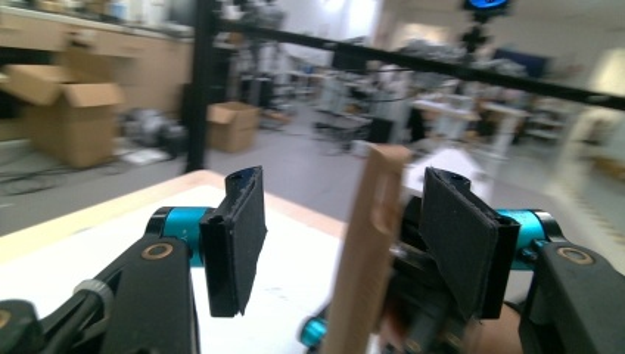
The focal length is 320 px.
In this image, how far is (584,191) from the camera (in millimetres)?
3553

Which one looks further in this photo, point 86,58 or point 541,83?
point 86,58

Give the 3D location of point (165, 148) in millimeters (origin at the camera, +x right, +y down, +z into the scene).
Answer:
(-1084, -211, 2354)

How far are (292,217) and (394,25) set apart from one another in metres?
4.471

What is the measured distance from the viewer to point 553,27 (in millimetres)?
4012

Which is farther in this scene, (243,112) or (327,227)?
(243,112)

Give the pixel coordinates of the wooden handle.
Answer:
[364,250]

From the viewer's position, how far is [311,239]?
58.6cm

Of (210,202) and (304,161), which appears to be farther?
(304,161)

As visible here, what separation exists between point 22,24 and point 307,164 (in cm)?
214.2

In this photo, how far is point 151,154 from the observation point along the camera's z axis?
7.628 ft

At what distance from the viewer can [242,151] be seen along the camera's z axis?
9.187ft

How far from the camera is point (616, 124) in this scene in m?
3.864

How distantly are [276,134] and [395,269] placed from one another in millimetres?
3349

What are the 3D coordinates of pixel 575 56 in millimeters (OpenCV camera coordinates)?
(3318, -1515, 4004)

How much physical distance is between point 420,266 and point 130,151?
2.522m

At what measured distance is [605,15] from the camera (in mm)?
3811

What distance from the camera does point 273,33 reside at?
118.4cm
